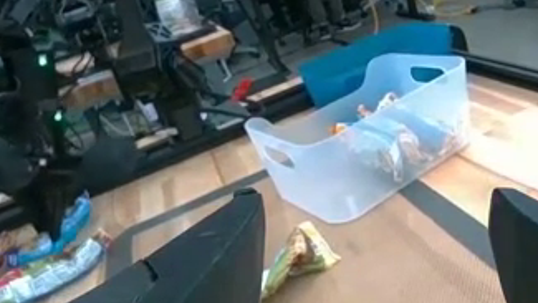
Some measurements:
The horizontal offset in the image from the tool tip to the wrapper at [305, 255] is 3.7 cm left.
Aiming the end effector at the wrapper at [305, 255] requires, in the camera image, a move down.
The fingertips would come level with the wrapper at [305, 255] after a forward move of 25.8 cm.
